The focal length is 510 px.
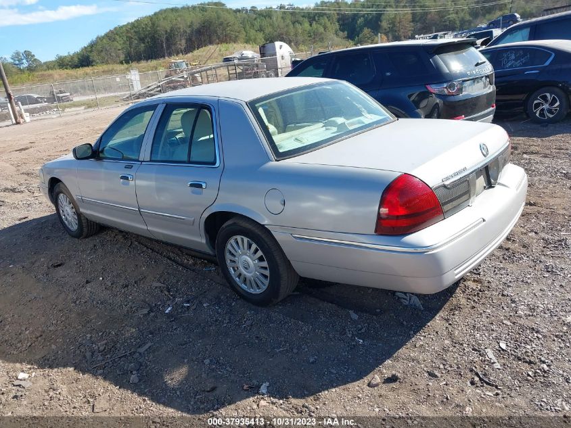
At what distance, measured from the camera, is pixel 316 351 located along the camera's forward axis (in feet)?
10.9

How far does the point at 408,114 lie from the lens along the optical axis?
721 cm

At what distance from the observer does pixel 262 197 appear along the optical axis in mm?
3560

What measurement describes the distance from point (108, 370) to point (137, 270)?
5.35 feet

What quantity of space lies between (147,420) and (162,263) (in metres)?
2.30

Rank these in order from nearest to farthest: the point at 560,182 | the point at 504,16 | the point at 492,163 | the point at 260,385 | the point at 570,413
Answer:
the point at 570,413 < the point at 260,385 < the point at 492,163 < the point at 560,182 < the point at 504,16

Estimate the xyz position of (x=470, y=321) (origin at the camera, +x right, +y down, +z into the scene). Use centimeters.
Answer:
(126, 73, 345)

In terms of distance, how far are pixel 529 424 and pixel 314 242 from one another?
1572 millimetres

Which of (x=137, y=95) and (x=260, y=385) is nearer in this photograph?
(x=260, y=385)

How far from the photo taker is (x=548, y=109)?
9.20 m

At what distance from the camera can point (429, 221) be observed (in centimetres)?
309

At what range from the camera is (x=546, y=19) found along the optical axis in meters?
11.4

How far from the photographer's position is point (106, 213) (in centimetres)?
528

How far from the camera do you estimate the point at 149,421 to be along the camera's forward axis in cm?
289

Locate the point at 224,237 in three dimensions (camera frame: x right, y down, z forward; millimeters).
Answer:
(-472, 185, 3947)

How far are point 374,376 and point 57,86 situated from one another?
39859mm

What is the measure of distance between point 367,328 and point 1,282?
3.83m

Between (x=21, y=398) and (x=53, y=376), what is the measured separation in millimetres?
239

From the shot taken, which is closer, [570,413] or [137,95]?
[570,413]

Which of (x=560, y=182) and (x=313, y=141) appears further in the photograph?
(x=560, y=182)

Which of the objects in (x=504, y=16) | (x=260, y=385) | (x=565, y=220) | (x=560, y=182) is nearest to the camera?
(x=260, y=385)

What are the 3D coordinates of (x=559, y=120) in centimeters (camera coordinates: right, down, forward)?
(498, -169, 918)

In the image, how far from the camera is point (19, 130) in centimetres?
2159
